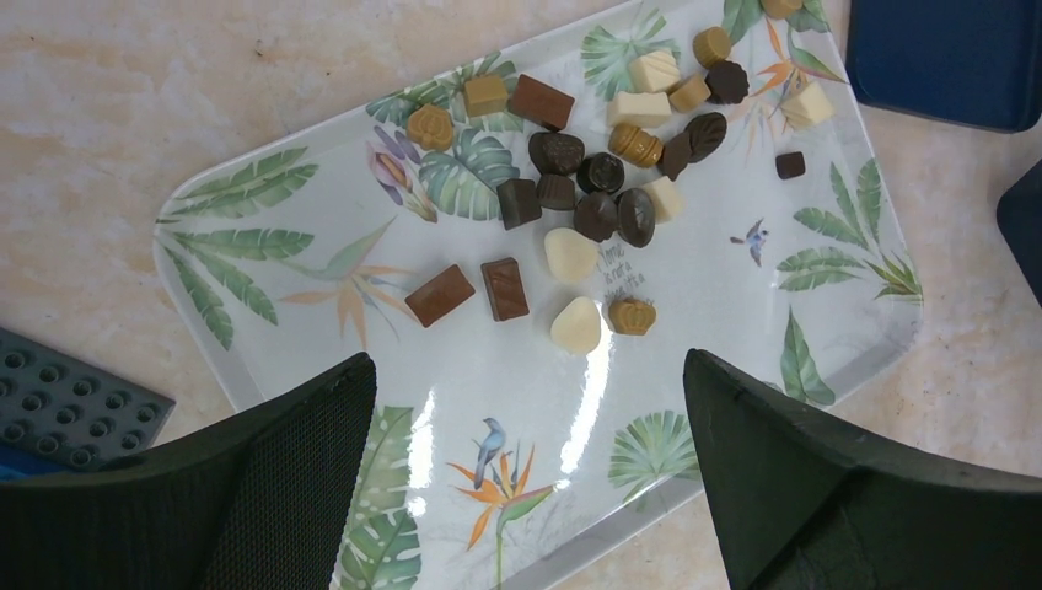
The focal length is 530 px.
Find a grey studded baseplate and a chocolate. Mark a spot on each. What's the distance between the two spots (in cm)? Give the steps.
Grey studded baseplate: at (62, 412), depth ≈ 27.0 cm
Chocolate: at (599, 184), depth ≈ 32.5 cm
Gap in the image plane ≈ 31.1 cm
Depth gap = 32.5 - 27.0 = 5.5 cm
Total distance = √(gap in the image plane² + depth gap²) = √(31.1² + 5.5²) = 31.6 cm
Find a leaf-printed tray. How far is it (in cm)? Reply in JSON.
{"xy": [737, 320], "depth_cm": 37.0}
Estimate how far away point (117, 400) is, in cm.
27.7
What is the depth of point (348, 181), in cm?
30.5
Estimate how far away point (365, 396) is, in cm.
13.9
